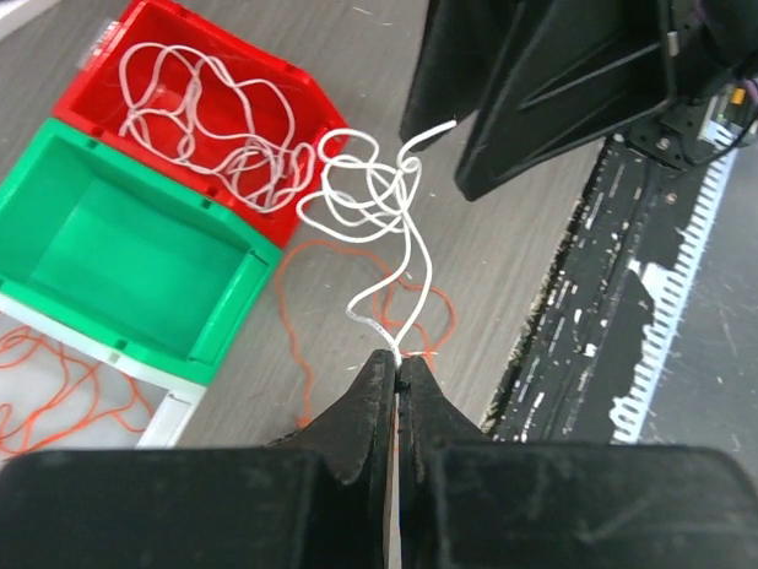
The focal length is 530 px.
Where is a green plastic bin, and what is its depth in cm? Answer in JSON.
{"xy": [93, 239], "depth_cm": 43.1}
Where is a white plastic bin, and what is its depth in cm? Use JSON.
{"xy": [10, 389], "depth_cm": 40.4}
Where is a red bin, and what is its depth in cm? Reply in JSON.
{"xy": [187, 31], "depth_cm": 39.8}
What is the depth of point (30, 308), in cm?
34.8
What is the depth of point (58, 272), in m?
0.42
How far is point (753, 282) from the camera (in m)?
0.53
